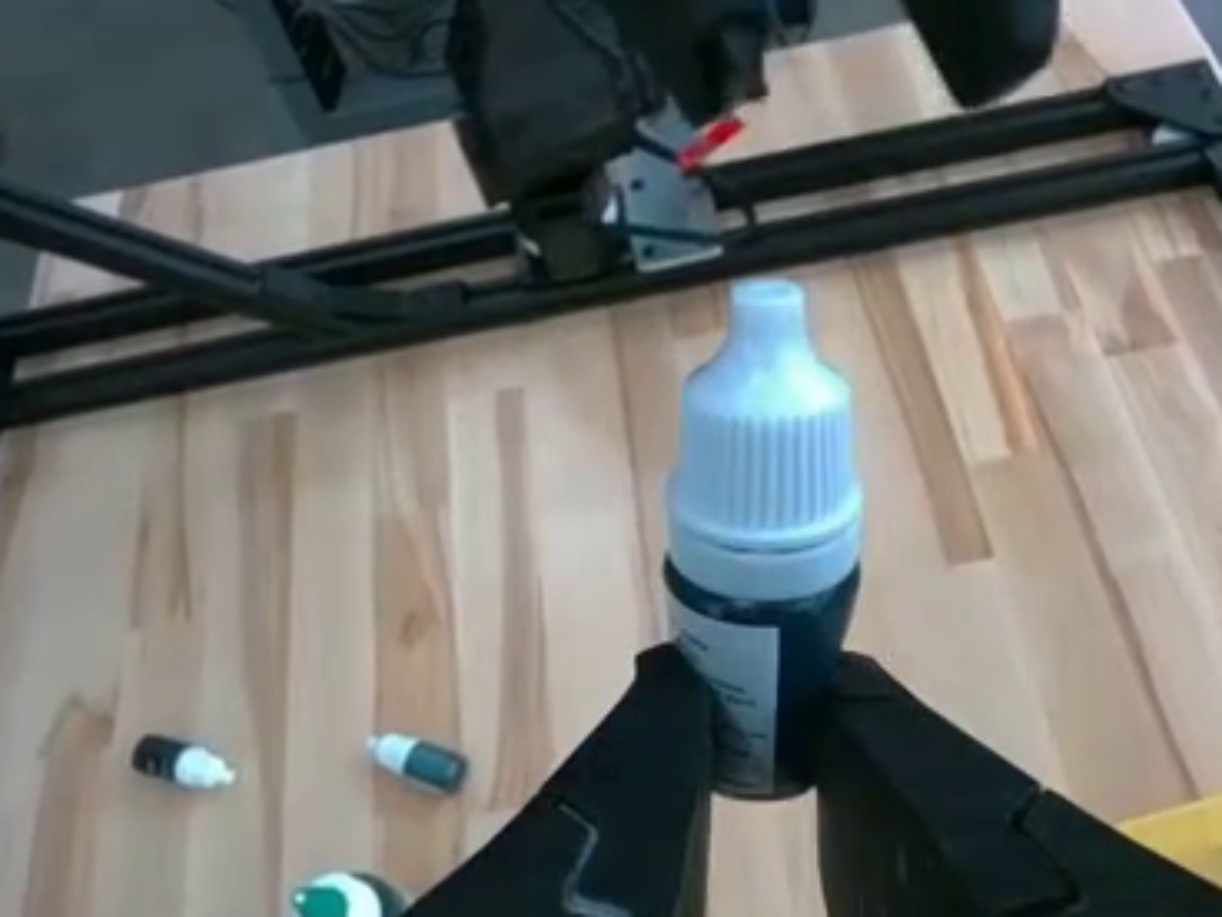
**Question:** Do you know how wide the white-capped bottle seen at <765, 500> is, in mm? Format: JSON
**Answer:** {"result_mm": 16}

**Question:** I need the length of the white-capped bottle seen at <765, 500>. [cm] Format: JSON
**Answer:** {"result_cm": 4.8}

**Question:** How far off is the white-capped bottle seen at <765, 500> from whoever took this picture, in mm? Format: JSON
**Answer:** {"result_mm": 89}

